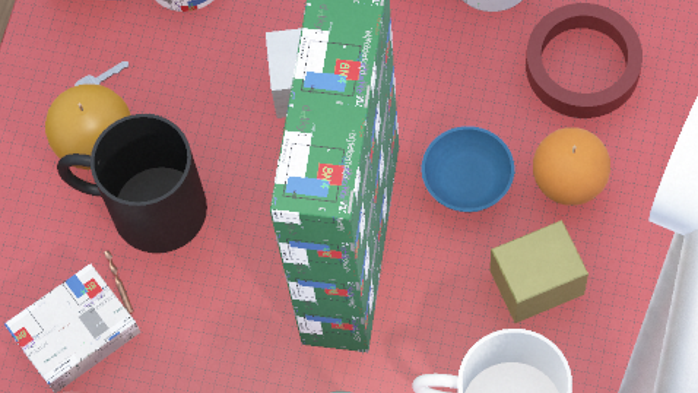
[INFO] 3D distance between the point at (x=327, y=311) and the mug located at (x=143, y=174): 0.8 feet
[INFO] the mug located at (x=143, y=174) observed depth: 5.3 feet
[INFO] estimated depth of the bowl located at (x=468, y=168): 5.2 feet
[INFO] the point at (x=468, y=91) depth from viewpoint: 5.3 feet
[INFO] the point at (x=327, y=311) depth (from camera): 4.8 feet
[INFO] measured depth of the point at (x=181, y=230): 5.1 feet
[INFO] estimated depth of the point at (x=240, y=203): 5.3 feet
